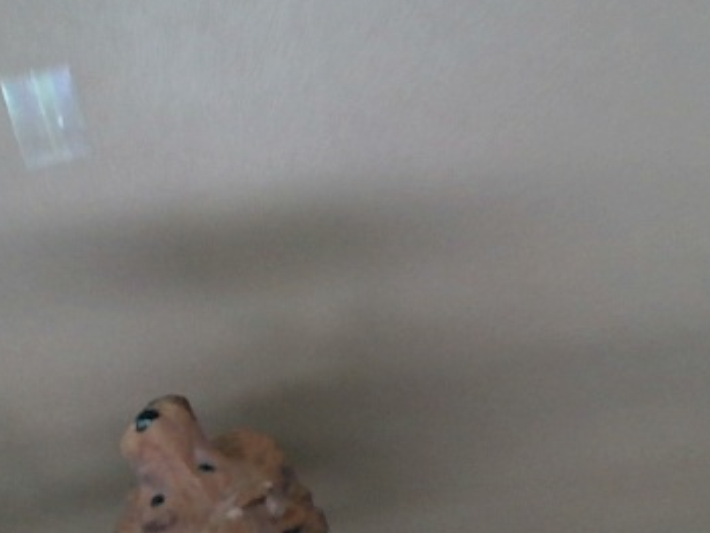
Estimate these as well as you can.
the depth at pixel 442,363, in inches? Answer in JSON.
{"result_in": 11.7}
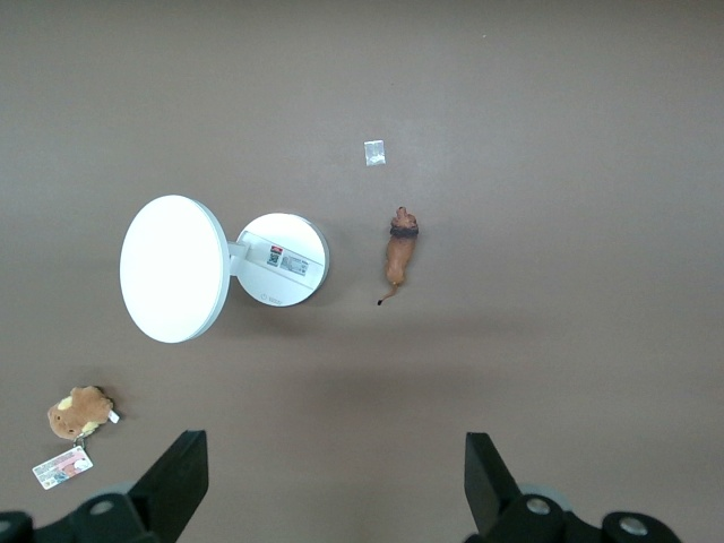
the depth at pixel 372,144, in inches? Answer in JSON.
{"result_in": 21.9}
